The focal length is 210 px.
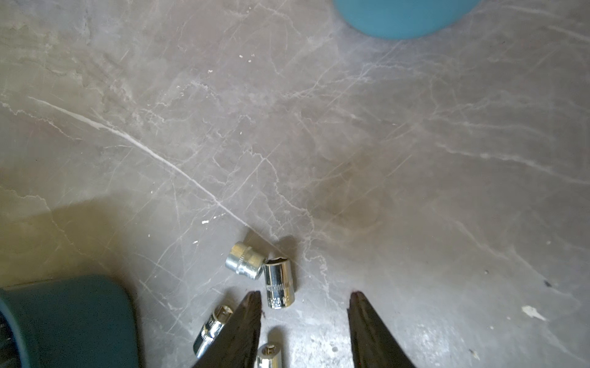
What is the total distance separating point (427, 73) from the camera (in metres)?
0.128

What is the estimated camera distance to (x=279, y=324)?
14.5 cm

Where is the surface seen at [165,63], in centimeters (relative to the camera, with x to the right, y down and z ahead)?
(-11.6, -10.1, 18.7)

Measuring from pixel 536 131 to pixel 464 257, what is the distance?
2.95 inches

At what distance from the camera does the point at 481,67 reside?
12.0 cm

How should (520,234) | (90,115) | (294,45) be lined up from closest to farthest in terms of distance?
(520,234) → (294,45) → (90,115)

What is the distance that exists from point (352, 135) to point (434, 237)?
7.6 centimetres

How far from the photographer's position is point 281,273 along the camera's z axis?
132 mm

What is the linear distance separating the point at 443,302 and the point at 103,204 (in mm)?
281

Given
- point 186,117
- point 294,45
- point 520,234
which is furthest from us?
point 186,117

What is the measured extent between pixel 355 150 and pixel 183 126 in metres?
0.142

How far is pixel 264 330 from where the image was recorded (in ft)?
0.484

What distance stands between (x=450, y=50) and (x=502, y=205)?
90mm

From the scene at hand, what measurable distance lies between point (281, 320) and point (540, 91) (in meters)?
0.201

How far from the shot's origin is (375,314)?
3.03 inches

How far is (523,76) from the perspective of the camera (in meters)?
0.114

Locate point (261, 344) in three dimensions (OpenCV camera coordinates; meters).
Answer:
(-0.024, 0.106, 0.147)

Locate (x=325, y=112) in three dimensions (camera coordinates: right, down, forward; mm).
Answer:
(22, -47, 145)

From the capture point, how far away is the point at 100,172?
20.2 centimetres

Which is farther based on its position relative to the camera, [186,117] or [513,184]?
[186,117]

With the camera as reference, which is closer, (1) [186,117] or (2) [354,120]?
(2) [354,120]

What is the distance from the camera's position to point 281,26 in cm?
15.8

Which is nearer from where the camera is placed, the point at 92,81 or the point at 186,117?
the point at 186,117
